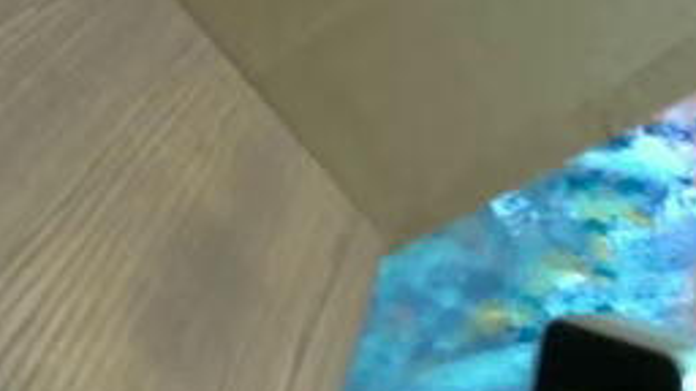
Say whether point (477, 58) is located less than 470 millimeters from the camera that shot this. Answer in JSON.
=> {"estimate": false}
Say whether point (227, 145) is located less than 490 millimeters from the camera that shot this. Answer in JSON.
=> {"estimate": false}
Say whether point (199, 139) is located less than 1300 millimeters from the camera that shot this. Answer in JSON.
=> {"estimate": true}
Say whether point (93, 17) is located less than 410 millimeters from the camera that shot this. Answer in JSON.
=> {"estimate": false}
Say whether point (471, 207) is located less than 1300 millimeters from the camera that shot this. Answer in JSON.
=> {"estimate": true}
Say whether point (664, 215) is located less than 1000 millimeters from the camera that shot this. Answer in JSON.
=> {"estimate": true}
